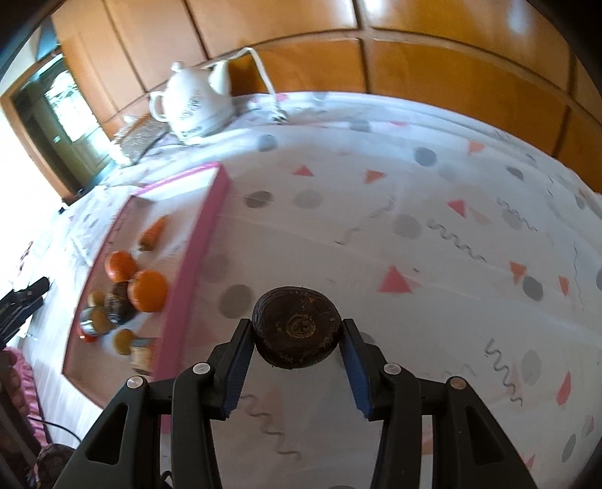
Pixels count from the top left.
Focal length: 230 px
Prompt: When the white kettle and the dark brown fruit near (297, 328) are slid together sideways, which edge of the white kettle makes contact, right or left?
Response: right

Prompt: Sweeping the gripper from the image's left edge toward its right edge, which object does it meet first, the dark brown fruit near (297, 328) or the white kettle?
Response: the white kettle

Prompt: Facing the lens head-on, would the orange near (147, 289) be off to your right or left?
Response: right

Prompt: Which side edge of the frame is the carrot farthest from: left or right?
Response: right

